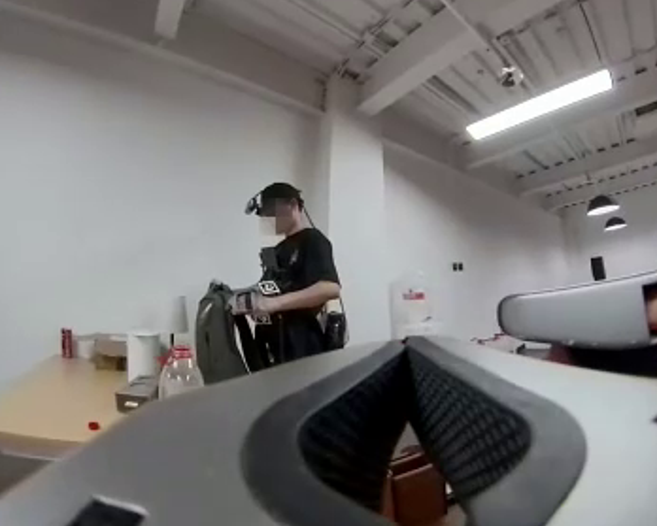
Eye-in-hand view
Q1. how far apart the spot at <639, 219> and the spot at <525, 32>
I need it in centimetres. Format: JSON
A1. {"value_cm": 413}

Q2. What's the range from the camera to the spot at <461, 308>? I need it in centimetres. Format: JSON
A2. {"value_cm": 291}

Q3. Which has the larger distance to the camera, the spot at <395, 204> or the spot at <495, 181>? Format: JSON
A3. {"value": "spot at <495, 181>"}

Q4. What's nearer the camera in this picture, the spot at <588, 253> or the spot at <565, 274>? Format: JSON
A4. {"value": "spot at <588, 253>"}

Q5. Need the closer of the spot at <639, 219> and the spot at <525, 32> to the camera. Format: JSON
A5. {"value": "spot at <525, 32>"}

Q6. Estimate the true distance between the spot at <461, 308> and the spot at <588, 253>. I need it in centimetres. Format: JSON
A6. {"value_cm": 313}

